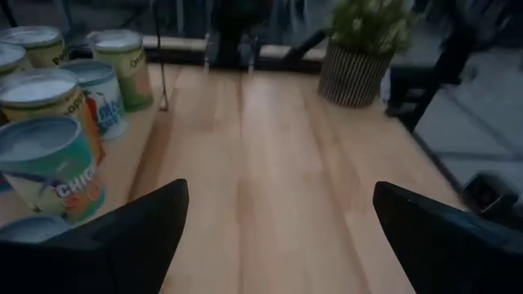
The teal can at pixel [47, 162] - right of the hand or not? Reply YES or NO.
NO

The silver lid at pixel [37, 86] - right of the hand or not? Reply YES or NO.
NO

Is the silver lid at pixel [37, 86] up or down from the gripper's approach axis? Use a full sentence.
In the gripper frame, pointing straight at the silver lid at pixel [37, 86] requires the gripper to move up.

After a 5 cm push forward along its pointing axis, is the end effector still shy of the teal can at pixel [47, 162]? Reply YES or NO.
YES

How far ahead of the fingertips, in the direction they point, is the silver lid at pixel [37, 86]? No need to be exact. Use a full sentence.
The fingertips would draw even with the silver lid at pixel [37, 86] after a forward move of 15 cm.

